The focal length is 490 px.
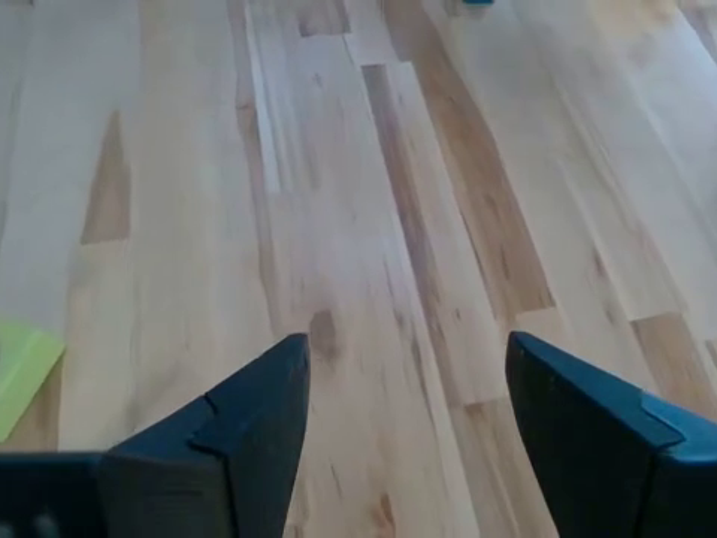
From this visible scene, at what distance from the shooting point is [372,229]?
0.338 meters

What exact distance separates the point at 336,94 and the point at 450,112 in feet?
0.301

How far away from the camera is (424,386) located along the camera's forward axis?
0.293 metres

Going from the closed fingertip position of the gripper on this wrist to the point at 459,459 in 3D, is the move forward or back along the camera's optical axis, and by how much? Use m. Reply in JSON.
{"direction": "forward", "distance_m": 0.167}

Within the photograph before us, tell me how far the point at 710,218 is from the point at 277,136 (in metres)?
0.328

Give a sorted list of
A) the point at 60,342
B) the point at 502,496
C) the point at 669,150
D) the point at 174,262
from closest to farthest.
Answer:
1. the point at 502,496
2. the point at 60,342
3. the point at 174,262
4. the point at 669,150

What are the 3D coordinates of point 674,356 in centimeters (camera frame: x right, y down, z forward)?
(20.3, 5.6, 30.5)

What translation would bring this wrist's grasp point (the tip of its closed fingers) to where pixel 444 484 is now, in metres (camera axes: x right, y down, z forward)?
(0.035, 0.102, 0.161)

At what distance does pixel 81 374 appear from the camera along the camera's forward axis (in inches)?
11.42

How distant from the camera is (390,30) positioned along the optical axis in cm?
42.2

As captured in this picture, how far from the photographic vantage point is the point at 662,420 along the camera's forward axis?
6.5cm

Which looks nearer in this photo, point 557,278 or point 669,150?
point 557,278

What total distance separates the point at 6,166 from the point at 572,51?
1.510 ft

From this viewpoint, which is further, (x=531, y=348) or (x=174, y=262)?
(x=174, y=262)

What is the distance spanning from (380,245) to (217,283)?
0.111 meters

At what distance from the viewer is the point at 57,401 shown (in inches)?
11.14

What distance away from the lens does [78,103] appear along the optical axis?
1.235 feet

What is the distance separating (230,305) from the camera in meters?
0.311

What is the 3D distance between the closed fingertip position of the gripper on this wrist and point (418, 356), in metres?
0.197

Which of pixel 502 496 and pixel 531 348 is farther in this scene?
pixel 502 496

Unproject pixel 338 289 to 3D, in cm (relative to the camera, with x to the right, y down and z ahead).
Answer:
(-1.3, 1.3, 31.8)

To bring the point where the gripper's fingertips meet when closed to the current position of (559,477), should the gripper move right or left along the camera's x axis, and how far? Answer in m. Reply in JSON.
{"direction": "right", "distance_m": 0.022}

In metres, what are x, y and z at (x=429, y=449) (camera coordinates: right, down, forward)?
(0.041, 0.104, 0.278)

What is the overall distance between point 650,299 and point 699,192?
0.351 ft

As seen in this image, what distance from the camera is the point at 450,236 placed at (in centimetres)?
33.7

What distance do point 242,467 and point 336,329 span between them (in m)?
0.241

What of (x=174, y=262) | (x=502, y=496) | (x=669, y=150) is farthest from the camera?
(x=669, y=150)
